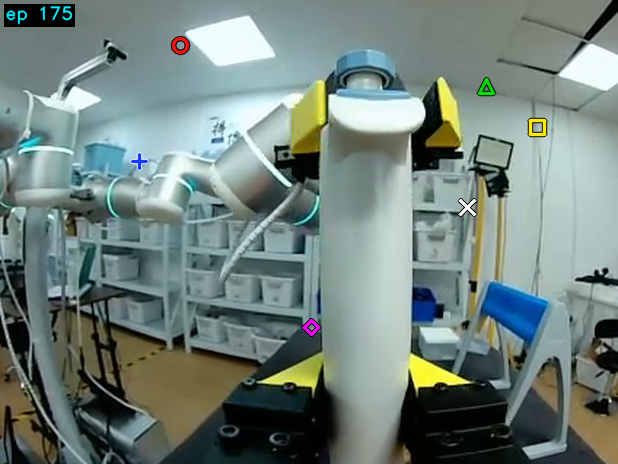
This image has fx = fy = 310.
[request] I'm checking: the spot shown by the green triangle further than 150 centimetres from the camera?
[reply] Yes
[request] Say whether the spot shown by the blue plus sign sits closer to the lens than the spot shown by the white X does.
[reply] No
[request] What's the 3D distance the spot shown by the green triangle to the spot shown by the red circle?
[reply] Roughly 284 centimetres
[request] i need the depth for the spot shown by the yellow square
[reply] Roughly 229 centimetres
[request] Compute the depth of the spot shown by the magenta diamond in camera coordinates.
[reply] Roughly 224 centimetres
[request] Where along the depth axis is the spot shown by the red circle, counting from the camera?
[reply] Roughly 217 centimetres
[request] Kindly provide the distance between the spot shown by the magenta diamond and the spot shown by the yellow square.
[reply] Roughly 283 centimetres
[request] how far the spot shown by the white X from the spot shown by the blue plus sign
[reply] Roughly 367 centimetres
